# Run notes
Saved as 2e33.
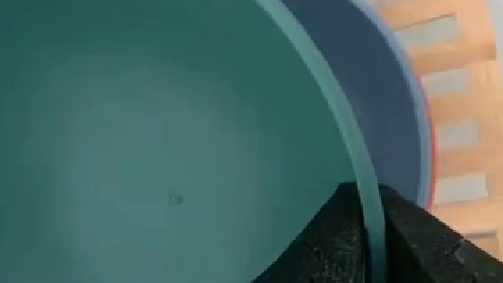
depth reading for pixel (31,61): 0.143 metres
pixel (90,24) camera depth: 0.133 metres
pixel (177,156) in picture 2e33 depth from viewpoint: 0.144 metres
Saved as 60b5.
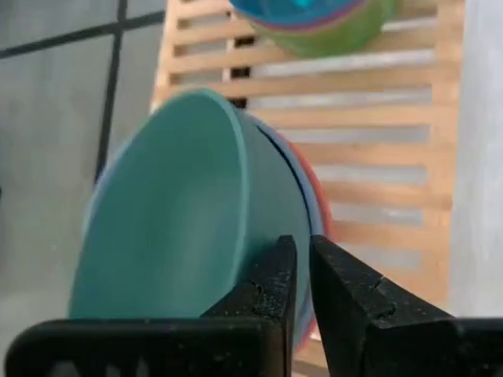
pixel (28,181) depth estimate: 1.790 metres
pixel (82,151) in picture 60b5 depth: 1.625 metres
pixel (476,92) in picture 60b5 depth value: 0.353 metres
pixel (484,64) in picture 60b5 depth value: 0.355 metres
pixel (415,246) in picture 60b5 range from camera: 0.211 metres
